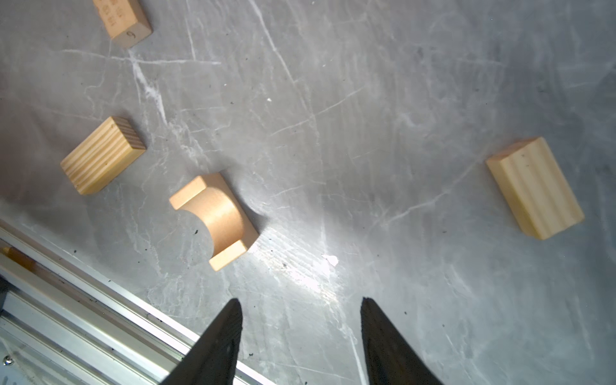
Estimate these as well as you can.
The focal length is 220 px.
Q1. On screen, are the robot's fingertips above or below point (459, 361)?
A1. In the picture, the robot's fingertips are above point (459, 361).

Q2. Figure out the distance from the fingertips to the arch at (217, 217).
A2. 100 mm in a straight line.

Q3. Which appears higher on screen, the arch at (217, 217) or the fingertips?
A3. The arch at (217, 217) is higher in the photo.

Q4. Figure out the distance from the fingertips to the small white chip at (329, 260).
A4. 85 mm in a straight line.

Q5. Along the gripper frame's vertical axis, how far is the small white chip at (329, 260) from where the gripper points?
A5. It's 42 mm down in the gripper's frame.

